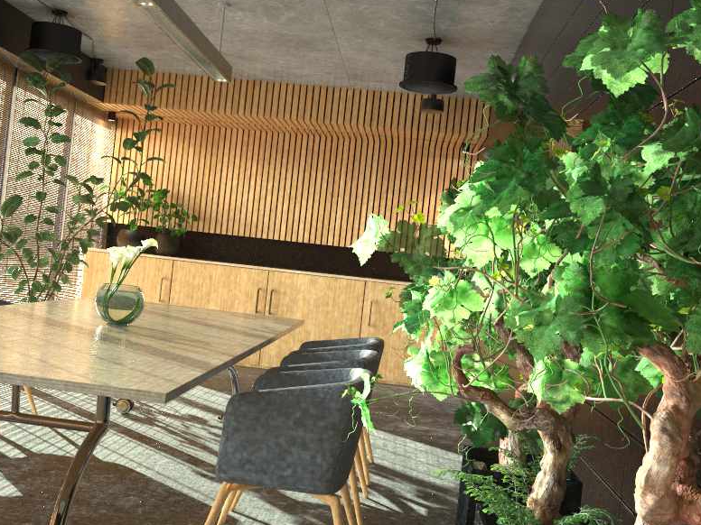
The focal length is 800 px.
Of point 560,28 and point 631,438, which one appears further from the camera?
point 560,28

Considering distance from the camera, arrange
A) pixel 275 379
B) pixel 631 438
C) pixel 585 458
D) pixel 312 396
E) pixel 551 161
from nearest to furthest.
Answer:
1. pixel 551 161
2. pixel 631 438
3. pixel 585 458
4. pixel 312 396
5. pixel 275 379

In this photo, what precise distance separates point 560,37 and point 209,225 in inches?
264

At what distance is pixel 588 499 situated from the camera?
3095mm

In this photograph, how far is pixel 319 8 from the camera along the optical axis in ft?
21.4

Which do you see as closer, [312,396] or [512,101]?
[512,101]

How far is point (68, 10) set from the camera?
729 centimetres

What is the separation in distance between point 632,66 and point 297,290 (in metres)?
9.02

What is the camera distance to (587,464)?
3171 mm

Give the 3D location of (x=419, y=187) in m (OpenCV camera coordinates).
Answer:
(0.90, -0.99, 10.51)

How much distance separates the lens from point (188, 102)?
9.57 m

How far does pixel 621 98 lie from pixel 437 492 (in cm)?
441

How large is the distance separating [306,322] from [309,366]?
5.56m

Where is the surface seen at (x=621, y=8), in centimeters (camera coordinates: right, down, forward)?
(114, -107, 340)

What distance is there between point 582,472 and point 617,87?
240cm

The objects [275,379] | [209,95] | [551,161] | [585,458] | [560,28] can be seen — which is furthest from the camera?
[209,95]

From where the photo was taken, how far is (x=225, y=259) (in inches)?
428

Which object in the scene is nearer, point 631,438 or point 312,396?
point 631,438

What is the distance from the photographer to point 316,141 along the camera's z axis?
34.8 ft

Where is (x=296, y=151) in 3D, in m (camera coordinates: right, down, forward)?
(-0.72, -1.48, 10.62)

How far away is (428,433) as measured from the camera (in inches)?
284

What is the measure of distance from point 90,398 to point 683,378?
6615 millimetres

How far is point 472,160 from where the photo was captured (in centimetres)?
1050
